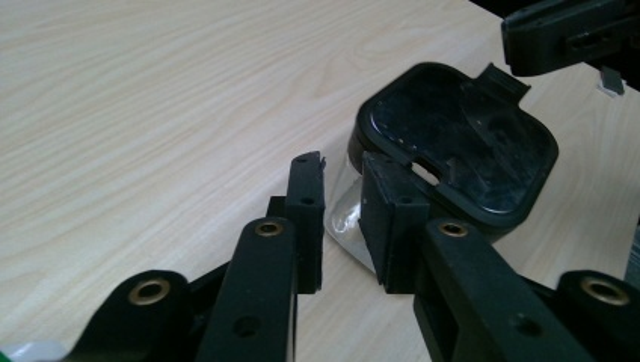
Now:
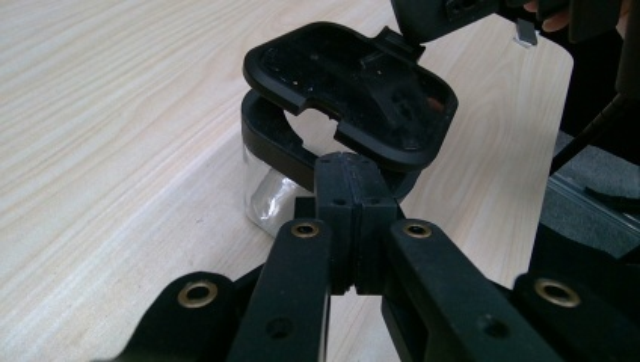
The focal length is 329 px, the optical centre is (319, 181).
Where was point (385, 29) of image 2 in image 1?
[490, 66]
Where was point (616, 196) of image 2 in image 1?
out of view
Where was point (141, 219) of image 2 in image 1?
[227, 218]
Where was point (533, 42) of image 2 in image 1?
[619, 92]
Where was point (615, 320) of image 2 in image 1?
on the gripper
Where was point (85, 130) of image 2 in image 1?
[184, 129]
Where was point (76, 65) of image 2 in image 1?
[181, 71]
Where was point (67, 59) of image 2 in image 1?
[174, 65]
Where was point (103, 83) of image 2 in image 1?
[202, 89]
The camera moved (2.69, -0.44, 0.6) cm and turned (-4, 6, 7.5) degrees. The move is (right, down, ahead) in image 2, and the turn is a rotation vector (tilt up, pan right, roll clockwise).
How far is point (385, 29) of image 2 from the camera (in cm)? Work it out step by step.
Match in image 1: (490, 66)
Lens distortion: small
With the camera's turn undone = (490, 66) rotated by (4, -6, -7.5) degrees = (435, 26)
Disparity in x = 435 - 385 = 50 px
Pixels from centre = 435 - 319 = 116 px
Depth = (focal length * move right - pixels from centre * move ahead) / disparity = (329 * 2.69 - 116 * 0.6) / 50 = (885.01 - 69.6) / 50 = 815.41 / 50 = 16.3 cm
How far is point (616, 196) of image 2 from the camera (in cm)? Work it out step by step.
Match in image 1: out of view, so can't triangulate
Estimated depth: about 119.5 cm
